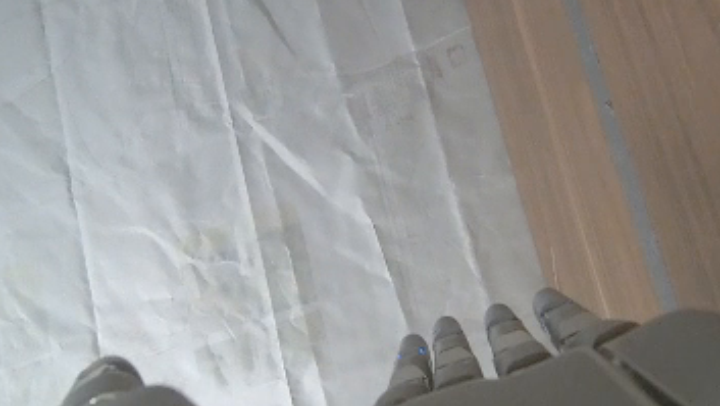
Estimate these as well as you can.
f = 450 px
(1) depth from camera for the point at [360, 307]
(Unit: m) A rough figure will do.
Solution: 0.52 meters.
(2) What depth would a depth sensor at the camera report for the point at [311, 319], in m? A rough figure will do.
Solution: 0.53 meters.
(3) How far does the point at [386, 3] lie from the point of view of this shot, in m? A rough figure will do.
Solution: 0.61 meters.
